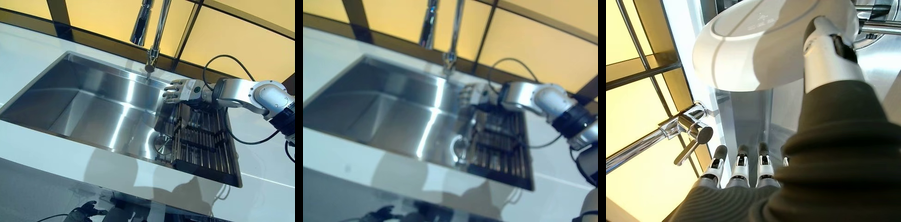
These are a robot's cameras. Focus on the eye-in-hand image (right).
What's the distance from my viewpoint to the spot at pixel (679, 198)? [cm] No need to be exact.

57 cm

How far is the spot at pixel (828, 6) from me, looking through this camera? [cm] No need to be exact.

11 cm

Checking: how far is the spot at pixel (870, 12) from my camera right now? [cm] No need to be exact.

17 cm

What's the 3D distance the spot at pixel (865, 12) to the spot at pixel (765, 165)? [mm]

222 mm

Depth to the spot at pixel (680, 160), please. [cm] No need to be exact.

25 cm

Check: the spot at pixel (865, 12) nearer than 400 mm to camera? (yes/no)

yes

